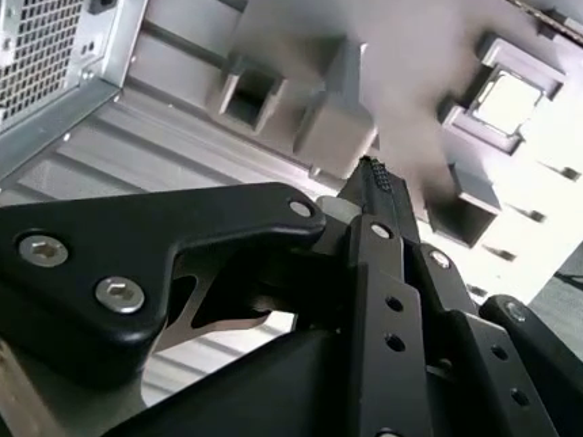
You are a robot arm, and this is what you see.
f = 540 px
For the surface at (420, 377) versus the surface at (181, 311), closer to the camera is the surface at (420, 377).
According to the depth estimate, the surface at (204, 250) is 95 mm from the camera.
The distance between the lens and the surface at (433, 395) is 87 mm.
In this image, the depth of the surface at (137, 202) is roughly 96 mm.
